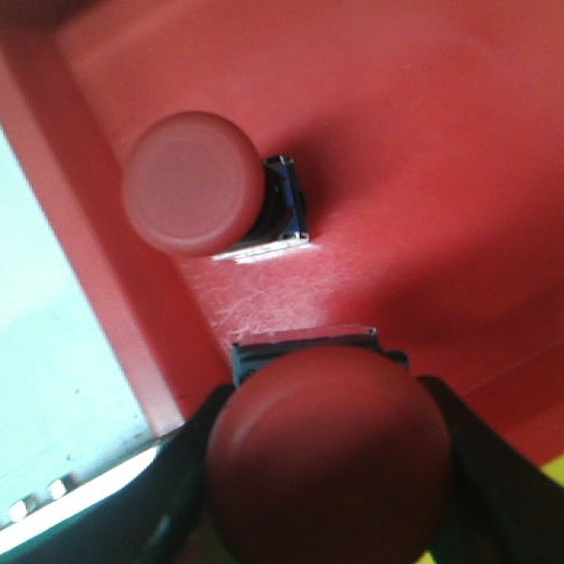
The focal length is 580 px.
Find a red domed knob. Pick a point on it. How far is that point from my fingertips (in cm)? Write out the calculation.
Where the fingertips would meet: at (336, 427), depth ≈ 11.7 cm
Red domed knob: at (329, 449), depth ≈ 7.9 cm
Forward = object depth - fingertip depth = 7.9 - 11.7 = -3.8 cm
Right of the fingertips ≈ -0.2 cm
Down from the fingertips ≈ -0.7 cm
Distance = sqrt(forward^2 + right^2 + down^2) = sqrt((-3.8)^2 + (-0.2)^2 + (-0.7)^2) = 3.9 cm
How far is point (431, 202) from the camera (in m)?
0.22
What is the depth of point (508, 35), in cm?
22.3
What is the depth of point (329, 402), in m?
0.08
